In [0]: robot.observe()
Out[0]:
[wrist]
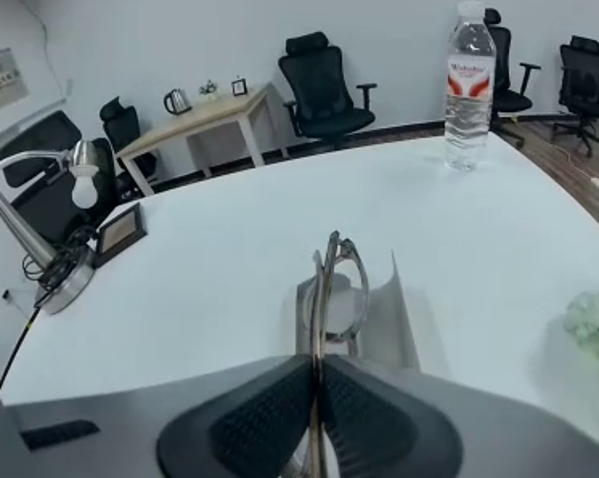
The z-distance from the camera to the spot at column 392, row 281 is 21.4 centimeters.
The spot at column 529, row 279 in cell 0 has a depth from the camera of 16.8 centimeters.
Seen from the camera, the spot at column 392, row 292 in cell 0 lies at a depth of 20.6 centimeters.
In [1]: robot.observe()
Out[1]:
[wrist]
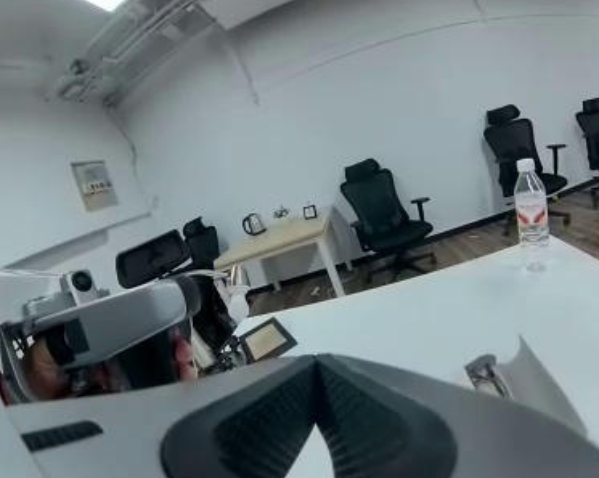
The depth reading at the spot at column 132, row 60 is 211.0 centimeters.
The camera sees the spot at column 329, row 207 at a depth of 238.5 centimeters.
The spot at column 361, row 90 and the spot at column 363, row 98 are 8.1 centimeters apart.
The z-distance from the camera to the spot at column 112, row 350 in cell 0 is 23.2 centimeters.
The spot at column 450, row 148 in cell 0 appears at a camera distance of 29.9 centimeters.
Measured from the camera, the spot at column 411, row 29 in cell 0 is 148.6 centimeters away.
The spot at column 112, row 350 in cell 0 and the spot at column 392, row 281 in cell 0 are 32.2 centimeters apart.
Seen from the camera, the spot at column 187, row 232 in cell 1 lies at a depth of 255.8 centimeters.
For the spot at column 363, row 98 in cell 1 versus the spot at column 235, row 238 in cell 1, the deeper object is the spot at column 235, row 238 in cell 1.
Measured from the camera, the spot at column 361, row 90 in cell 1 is 202.1 centimeters away.
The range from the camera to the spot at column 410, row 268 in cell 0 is 21.9 centimeters.
